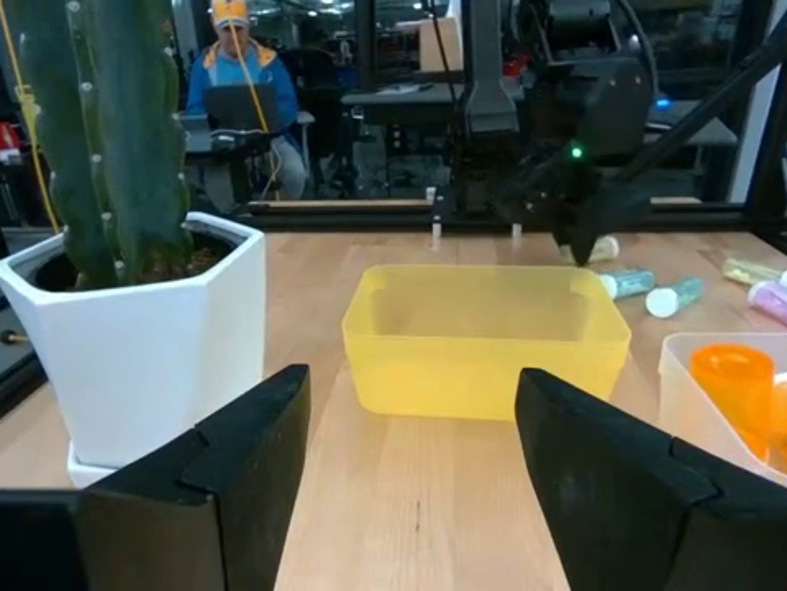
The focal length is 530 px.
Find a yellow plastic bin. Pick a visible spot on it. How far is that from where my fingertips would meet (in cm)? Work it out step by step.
Where the fingertips would meet: at (416, 394), depth ≈ 11.0 cm
Yellow plastic bin: at (448, 325), depth ≈ 47.1 cm
Ahead = object depth - fingertip depth = 47.1 - 11.0 = 36.1 cm
Right of the fingertips ≈ 6.2 cm
Down from the fingertips ≈ 0.3 cm
Straight-line distance = √(ahead² + right² + down²) = √(36.1² + 6.2² + 0.3²) = 36.6 cm
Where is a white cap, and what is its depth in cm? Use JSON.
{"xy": [663, 297], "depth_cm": 48.1}
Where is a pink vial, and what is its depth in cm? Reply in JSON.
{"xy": [776, 301], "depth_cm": 46.6}
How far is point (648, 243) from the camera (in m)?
0.662
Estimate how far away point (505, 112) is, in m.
0.627
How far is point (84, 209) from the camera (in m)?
0.266
